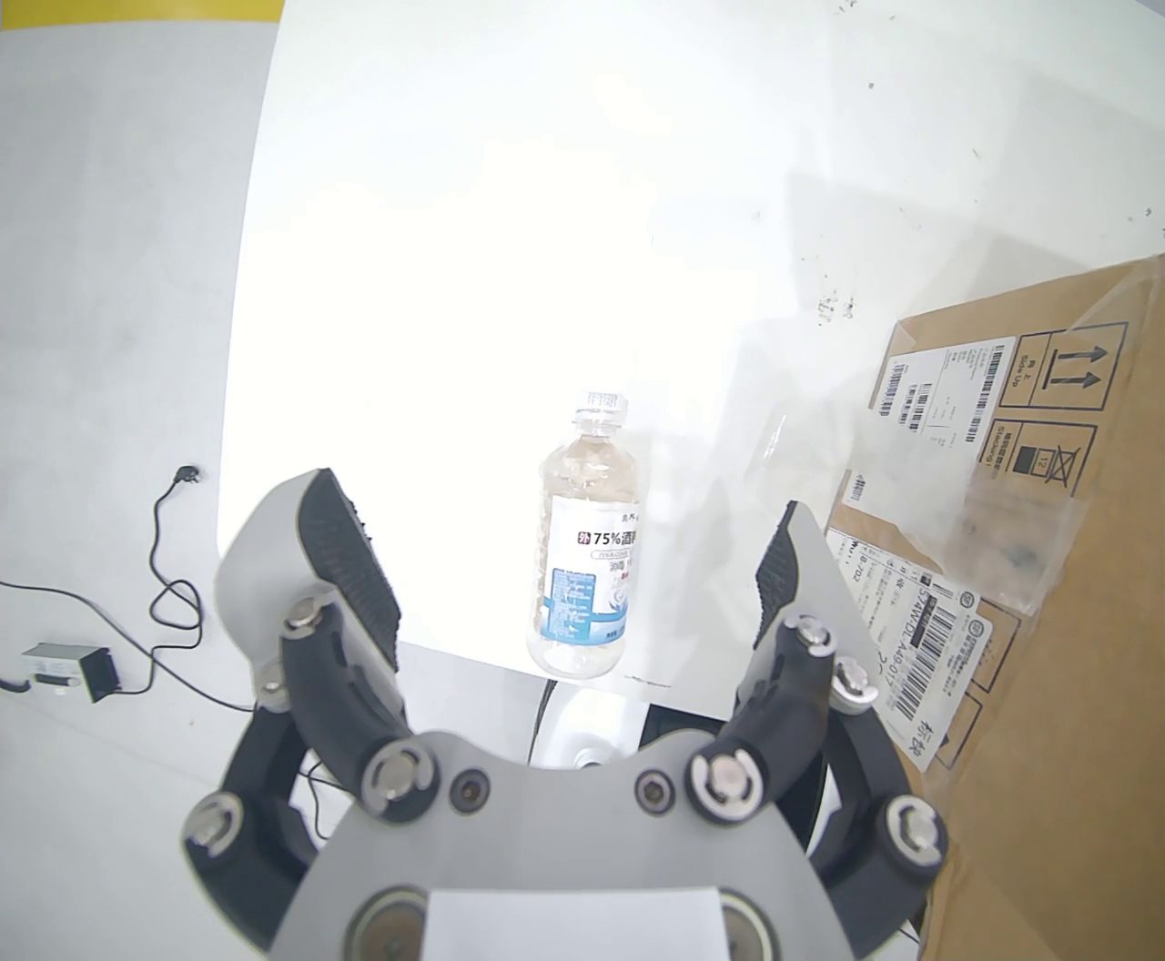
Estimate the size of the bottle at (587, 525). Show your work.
Actual size ≈ 18.1 cm
Opposite edges: (576, 682), (598, 391)
Apparent size = √((598 − 576)² + (682 − 391)²) = 292 px
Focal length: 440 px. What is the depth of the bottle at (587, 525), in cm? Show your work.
Depth = focal length × actual size ÷ apparent size = 440 × 18.1 ÷ 292 = 27.3 cm
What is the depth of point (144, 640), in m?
1.065
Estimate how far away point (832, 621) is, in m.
0.097
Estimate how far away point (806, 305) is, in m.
0.284
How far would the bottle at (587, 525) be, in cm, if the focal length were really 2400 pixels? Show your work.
Depth = focal length × actual size ÷ apparent size = 2400 × 18.1 ÷ 292 = 148.8 cm
